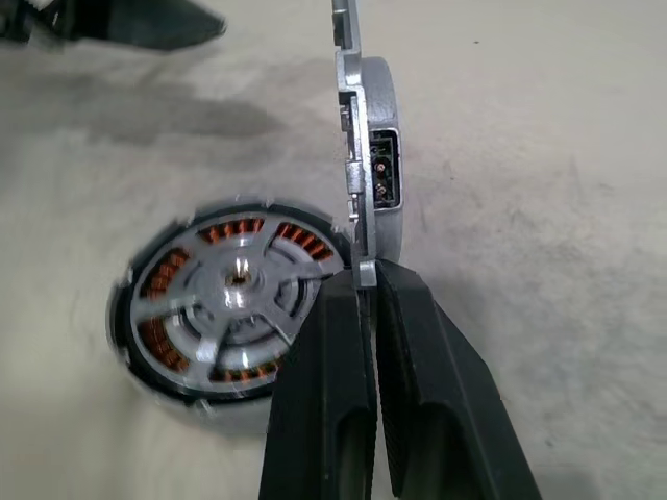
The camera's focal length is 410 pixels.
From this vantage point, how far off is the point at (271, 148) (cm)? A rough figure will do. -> That's 24 centimetres.
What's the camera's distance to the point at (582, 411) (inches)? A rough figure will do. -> It's roughly 5 inches from the lens.
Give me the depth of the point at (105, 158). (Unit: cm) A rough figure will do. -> Roughly 23 centimetres.
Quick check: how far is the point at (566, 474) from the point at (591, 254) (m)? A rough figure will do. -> Straight line: 0.10 metres.
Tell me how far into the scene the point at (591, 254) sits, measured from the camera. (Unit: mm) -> Somewhere near 179 millimetres.
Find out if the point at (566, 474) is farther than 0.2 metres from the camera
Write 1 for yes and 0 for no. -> 0
